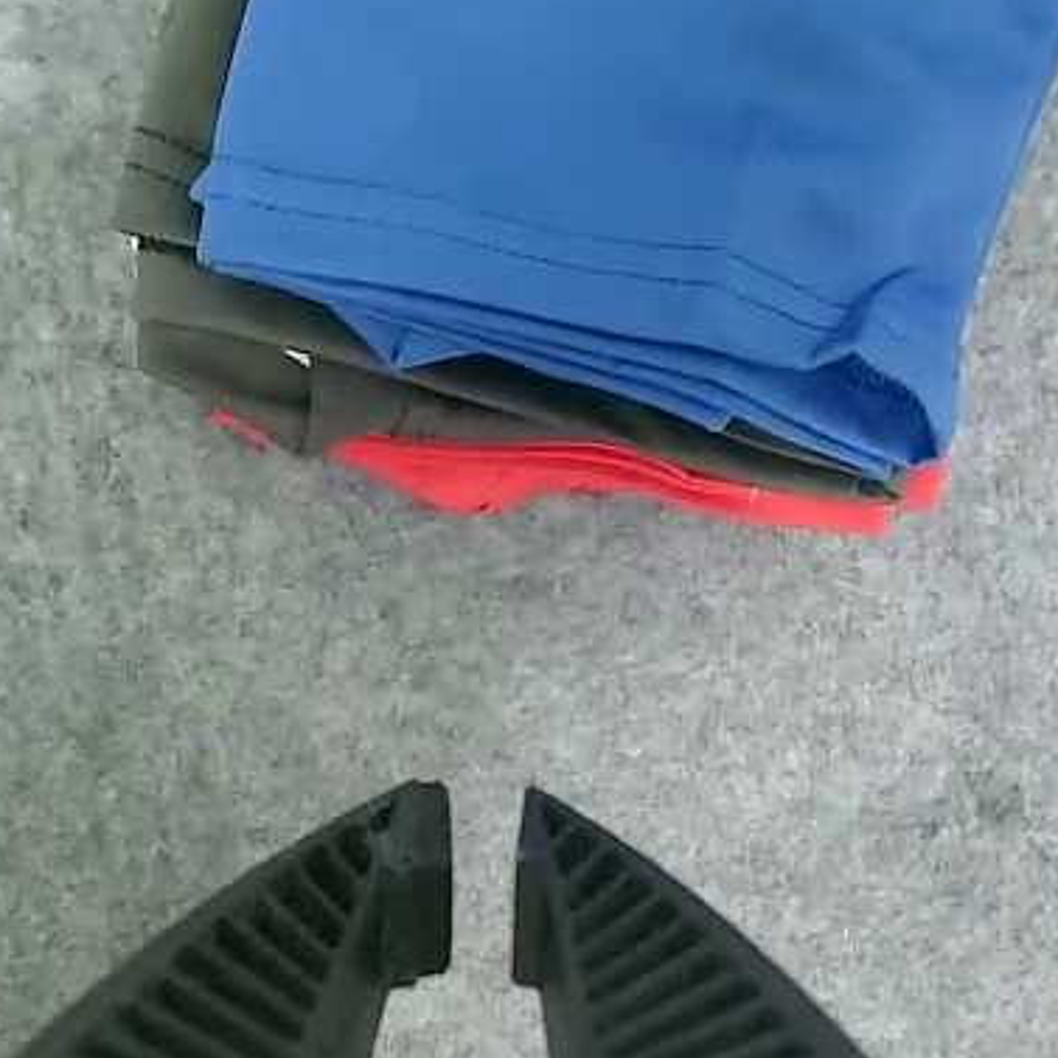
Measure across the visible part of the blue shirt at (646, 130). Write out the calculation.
True span ≈ 14.1 cm
Opposite edges: (239, 39), (1001, 210)
Span in the image = √((1001 − 239)² + (210 − 39)²) = 781 px
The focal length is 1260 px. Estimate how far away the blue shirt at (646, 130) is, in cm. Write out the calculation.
Distance = focal length × true span ÷ span in the image = 1260 × 14.1 ÷ 781 = 22.7 cm
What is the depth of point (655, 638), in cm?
29.1
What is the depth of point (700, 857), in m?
0.302
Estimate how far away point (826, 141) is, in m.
0.226
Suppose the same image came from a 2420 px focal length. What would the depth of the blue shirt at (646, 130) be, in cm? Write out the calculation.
Distance = focal length × true span ÷ span in the image = 2420 × 14.1 ÷ 781 = 43.7 cm
